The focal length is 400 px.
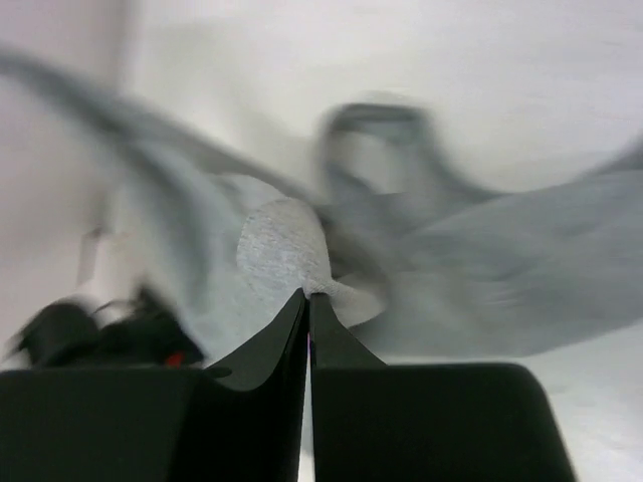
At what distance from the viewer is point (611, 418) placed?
193 mm

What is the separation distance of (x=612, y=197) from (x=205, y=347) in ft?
1.26

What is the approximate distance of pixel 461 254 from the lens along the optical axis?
0.24 meters

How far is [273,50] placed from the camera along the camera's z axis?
36.8cm

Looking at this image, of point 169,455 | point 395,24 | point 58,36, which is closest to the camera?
point 169,455

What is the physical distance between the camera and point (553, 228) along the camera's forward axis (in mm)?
209

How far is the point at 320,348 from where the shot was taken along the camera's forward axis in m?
0.09

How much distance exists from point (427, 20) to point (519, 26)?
6.3 centimetres

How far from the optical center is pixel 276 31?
0.37m

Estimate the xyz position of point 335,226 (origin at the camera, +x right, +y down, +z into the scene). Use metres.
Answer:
(0.009, -0.014, 0.295)

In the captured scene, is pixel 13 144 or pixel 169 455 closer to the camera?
pixel 169 455

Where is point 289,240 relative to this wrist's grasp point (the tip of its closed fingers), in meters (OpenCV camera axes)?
(-0.009, -0.021, 0.017)

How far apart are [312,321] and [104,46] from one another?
69.8cm

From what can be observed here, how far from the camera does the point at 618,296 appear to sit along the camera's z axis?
190 millimetres

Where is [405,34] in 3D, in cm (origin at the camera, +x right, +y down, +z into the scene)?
(5.7, -14.6, 27.2)

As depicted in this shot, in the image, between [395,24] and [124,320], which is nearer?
[395,24]

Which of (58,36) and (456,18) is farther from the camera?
(58,36)

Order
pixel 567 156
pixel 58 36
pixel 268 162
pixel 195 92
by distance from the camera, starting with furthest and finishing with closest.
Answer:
pixel 58 36
pixel 195 92
pixel 268 162
pixel 567 156

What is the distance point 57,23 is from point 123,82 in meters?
0.11

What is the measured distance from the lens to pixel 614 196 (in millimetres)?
192

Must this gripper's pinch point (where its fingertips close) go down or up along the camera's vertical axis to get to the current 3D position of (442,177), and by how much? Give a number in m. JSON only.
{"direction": "up", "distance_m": 0.062}

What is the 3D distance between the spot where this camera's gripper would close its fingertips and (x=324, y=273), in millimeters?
12

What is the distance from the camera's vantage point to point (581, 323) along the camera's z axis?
0.659 ft

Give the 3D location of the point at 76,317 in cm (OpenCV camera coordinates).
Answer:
(-24.8, 7.4, 39.4)

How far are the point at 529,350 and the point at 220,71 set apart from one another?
1.304ft

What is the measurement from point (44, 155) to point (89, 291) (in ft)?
0.81

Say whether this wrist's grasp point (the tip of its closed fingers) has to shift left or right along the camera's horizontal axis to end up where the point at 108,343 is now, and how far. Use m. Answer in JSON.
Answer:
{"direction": "left", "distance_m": 0.214}
